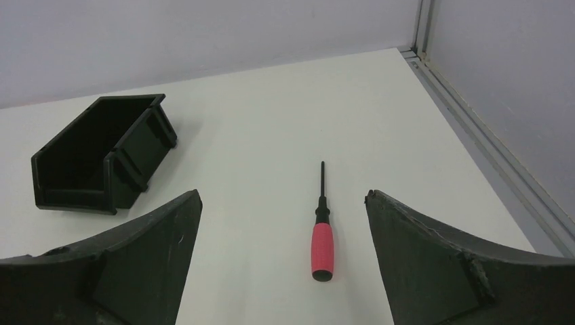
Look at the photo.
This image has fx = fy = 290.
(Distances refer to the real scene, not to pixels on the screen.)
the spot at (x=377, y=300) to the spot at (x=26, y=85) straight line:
79.0 centimeters
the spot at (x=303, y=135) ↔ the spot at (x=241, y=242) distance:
18.8 centimeters
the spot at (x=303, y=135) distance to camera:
43.7 centimeters
